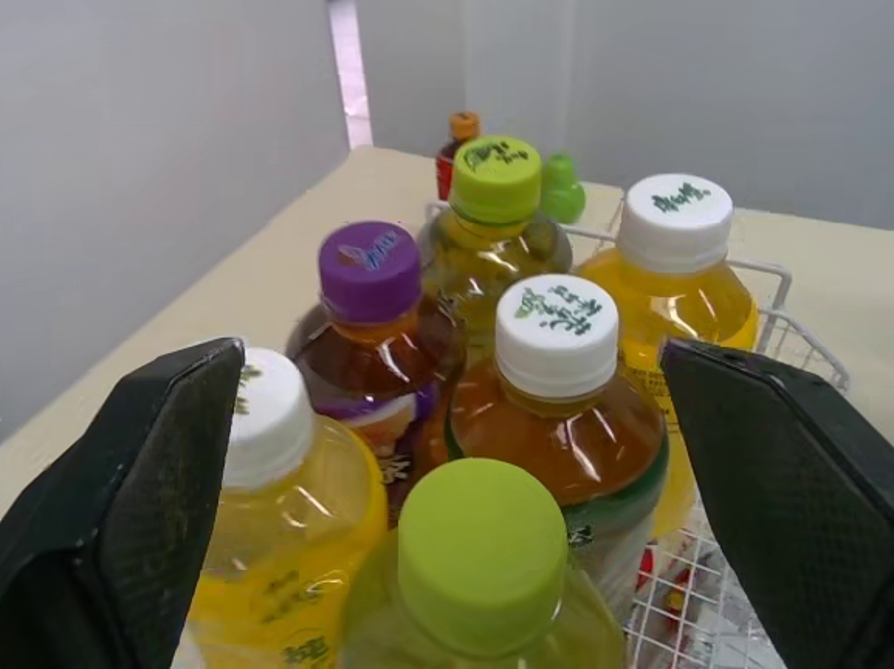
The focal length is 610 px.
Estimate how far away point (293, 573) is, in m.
0.149
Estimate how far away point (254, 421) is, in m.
0.136
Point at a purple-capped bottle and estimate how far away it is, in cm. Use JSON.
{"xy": [378, 352], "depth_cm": 19.6}
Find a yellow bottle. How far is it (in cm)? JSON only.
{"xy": [668, 277], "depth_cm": 19.6}
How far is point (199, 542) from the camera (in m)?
0.080
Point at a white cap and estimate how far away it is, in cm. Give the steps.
Position in the image: (558, 319)
Edge pixels: (557, 274), (557, 397)
Size in pixels = 397 - 274 = 123 px
Real size ~ 3.4 cm
Depth = focal length * real size / size in pixels = 610 * 3.4 / 123 = 16.9 cm
